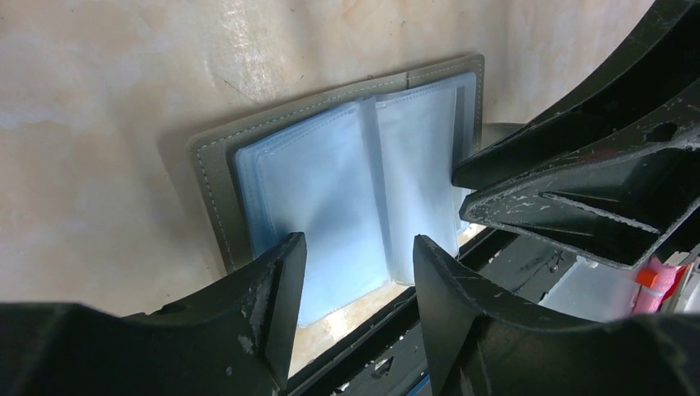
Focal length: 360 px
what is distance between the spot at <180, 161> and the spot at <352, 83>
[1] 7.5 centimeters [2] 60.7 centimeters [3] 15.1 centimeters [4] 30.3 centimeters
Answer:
[1] 7.5 centimeters
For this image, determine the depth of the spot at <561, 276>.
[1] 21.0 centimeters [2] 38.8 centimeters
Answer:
[2] 38.8 centimeters
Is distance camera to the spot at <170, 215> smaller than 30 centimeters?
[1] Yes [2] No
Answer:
[1] Yes
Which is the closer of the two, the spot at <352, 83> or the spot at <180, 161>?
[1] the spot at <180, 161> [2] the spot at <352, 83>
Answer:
[1] the spot at <180, 161>
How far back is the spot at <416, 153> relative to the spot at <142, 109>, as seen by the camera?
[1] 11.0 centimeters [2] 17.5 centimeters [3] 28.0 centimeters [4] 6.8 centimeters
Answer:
[4] 6.8 centimeters
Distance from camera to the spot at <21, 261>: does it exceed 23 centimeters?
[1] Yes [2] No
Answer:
[2] No
